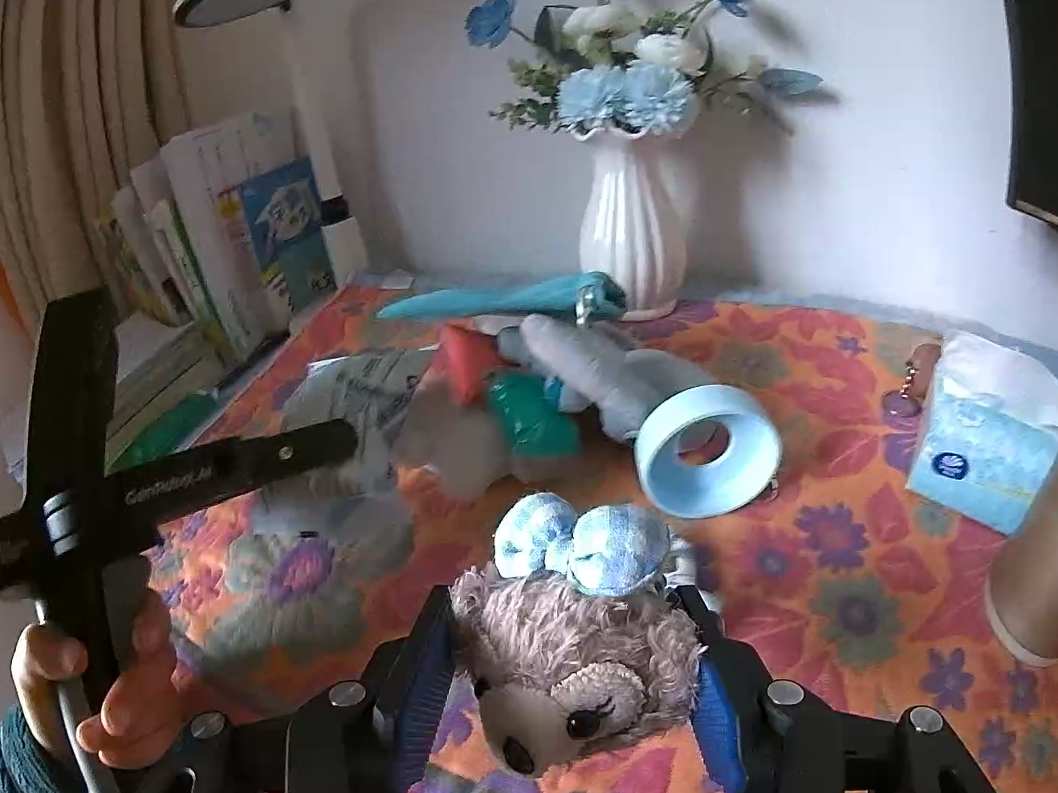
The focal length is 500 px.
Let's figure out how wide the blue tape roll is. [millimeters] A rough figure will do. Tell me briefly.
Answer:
Something like 66 millimetres.
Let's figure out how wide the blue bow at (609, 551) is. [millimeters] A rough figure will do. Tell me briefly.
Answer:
Something like 15 millimetres.
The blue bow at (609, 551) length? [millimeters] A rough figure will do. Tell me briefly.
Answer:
Estimated 37 millimetres.
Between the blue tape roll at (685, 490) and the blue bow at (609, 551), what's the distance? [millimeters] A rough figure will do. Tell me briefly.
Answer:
They're about 152 millimetres apart.
